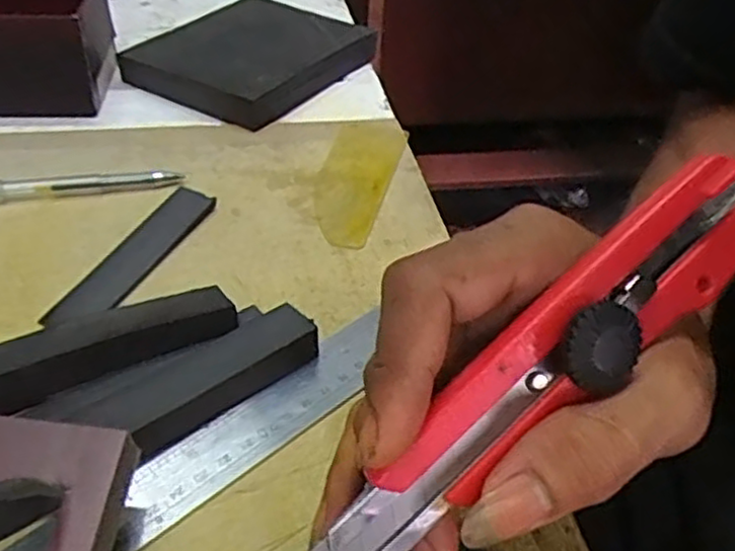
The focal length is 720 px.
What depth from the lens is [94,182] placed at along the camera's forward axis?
1.280ft

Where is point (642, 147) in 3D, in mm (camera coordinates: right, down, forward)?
(481, -225, 1267)

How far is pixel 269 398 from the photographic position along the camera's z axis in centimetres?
28.3

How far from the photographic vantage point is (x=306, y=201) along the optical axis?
0.392m

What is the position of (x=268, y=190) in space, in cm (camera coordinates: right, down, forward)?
(-5.5, -4.7, 40.0)

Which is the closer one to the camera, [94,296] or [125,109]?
[94,296]

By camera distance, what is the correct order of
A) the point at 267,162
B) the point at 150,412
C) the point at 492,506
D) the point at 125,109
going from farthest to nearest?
1. the point at 125,109
2. the point at 267,162
3. the point at 150,412
4. the point at 492,506

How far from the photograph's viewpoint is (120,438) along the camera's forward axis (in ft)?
0.715

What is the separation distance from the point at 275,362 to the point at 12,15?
295mm

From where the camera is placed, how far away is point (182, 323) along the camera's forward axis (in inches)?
11.50

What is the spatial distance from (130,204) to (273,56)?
0.165 m

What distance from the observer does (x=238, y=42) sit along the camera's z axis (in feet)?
1.664

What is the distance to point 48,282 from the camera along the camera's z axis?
1.090 feet

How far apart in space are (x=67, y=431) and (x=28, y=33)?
30.5 cm

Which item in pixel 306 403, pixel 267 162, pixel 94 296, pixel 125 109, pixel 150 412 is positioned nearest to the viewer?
pixel 150 412

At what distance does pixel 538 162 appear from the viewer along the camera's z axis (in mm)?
1194

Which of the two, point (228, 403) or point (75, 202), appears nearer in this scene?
point (228, 403)

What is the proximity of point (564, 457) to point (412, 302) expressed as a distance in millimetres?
50

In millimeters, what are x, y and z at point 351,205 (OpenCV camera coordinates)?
(-9, -38, 390)

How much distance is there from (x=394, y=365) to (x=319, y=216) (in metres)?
0.223

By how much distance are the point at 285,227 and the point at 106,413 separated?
14.7 cm

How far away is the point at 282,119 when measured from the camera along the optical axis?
0.465 meters

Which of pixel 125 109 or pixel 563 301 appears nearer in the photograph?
pixel 563 301
